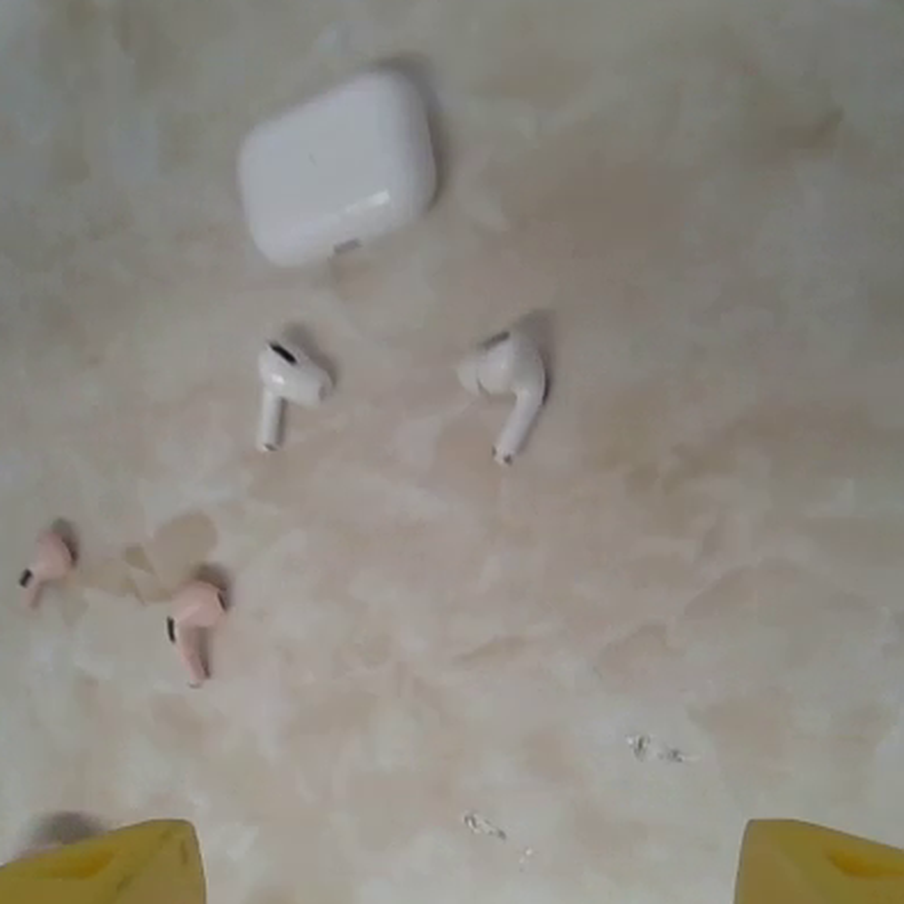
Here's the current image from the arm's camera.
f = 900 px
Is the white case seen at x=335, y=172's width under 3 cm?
No.
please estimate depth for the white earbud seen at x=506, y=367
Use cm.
Around 22.8 cm.
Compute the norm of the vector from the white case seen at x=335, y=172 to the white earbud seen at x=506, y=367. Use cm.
Around 7.5 cm.
